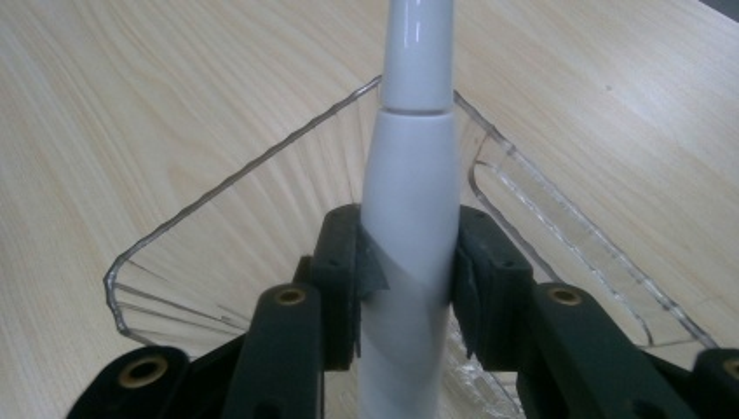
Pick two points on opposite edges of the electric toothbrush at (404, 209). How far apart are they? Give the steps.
True size ≈ 2.2 cm
Endpoints: (361, 209), (459, 210)
Size in pixels = √((459 − 361)² + (210 − 209)²) = 98 px
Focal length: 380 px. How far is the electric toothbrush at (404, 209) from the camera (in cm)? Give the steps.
Distance from the camera = focal length × true size ÷ size in pixels = 380 × 2.2 ÷ 98 = 8.5 cm
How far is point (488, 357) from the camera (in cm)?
7.6
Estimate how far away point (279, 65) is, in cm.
24.9
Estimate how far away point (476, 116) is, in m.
0.23
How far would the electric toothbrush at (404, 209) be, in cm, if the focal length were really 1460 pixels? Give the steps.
Distance from the camera = focal length × true size ÷ size in pixels = 1460 × 2.2 ÷ 98 = 32.8 cm
